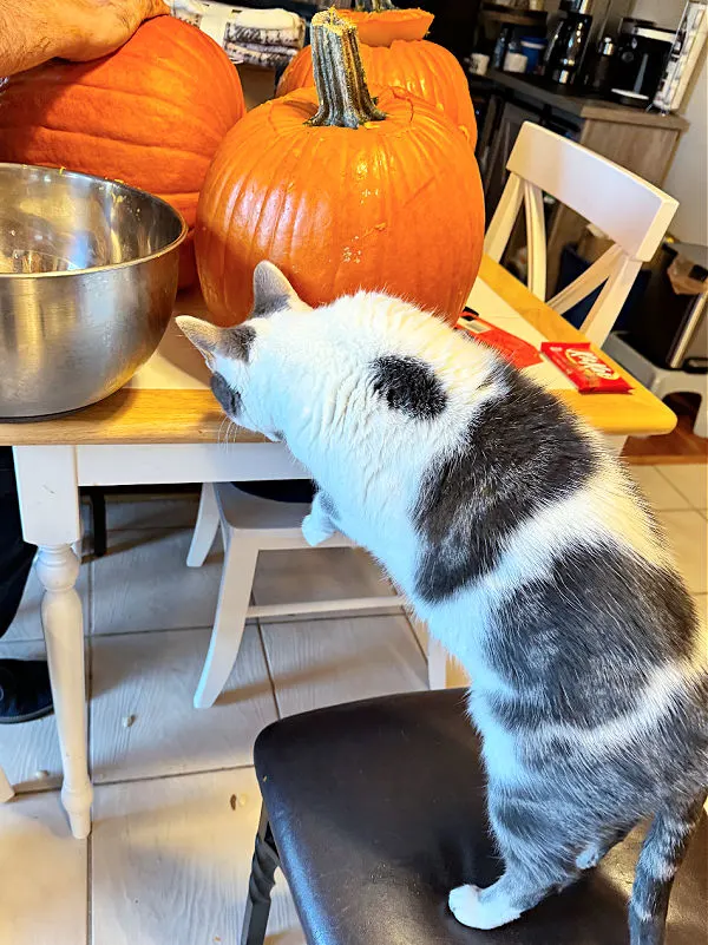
### Does the large orange pumpkin at column 342, row 195 measure wider than 0.6 m across? True or false?
False.

### Along its longest axis, how long is the table leg at column 59, row 605 in meters?
0.55 m.

### Estimate the real-world distance between the large orange pumpkin at column 342, row 195 and the table leg at column 59, row 605. Measure in meters.
0.70 m.

### How far off is the red candy wrapper at column 584, row 367 from whoever took this picture in meters?
1.65 m.

